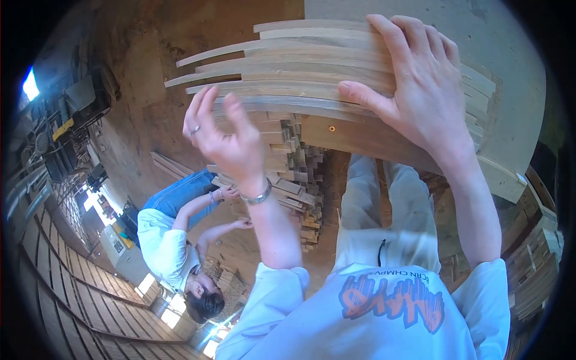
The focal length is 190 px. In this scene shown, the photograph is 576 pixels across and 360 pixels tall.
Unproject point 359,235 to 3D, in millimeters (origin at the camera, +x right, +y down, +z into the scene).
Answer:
(215, 139, 512)

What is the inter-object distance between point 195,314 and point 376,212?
87.4 cm

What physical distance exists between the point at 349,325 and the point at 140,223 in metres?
1.008

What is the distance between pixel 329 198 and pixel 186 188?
97.9 cm

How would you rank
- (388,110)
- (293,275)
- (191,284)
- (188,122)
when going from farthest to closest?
(191,284) > (293,275) > (188,122) > (388,110)

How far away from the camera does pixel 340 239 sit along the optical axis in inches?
21.65

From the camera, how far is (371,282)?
241 millimetres

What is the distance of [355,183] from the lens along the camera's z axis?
0.703 metres

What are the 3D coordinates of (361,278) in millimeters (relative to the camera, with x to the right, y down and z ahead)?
(120, 146, 255)

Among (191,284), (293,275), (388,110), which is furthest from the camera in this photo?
(191,284)

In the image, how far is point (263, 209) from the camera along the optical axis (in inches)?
10.92

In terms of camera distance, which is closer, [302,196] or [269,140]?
[269,140]

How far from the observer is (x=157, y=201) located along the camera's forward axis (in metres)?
0.818

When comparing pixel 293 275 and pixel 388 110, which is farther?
pixel 293 275

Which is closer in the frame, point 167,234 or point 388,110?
point 388,110

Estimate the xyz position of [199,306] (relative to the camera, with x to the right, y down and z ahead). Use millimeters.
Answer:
(-392, 519, 625)

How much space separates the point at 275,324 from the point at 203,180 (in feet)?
3.312

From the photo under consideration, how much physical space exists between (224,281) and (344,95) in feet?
11.911

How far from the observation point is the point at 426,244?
1.226 ft

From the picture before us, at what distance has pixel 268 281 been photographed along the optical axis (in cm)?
28.2

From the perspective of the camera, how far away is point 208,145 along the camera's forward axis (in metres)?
0.201

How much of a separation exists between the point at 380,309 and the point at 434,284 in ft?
0.423

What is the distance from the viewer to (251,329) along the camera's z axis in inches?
7.61
